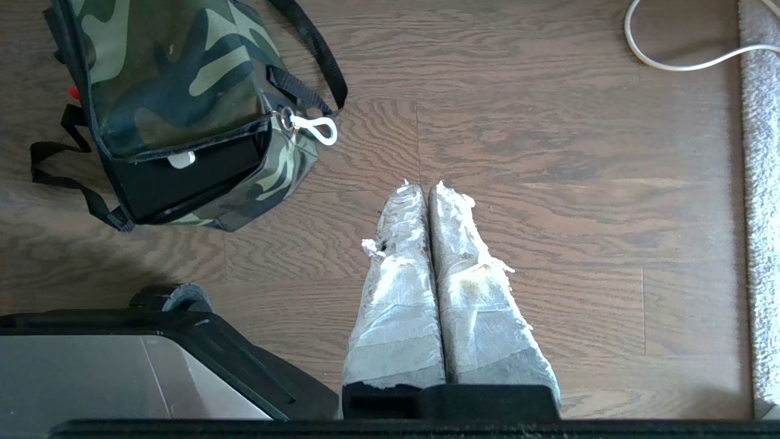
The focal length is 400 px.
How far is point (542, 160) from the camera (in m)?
0.564
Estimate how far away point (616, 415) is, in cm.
57.5
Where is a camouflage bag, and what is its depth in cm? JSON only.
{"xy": [171, 91], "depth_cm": 42.2}
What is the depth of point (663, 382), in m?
0.568
